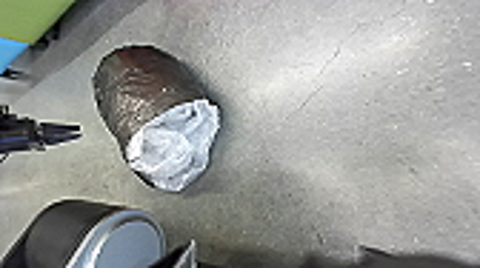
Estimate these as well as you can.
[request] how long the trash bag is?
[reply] 0.372 metres
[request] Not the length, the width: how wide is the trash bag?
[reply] 0.223 metres
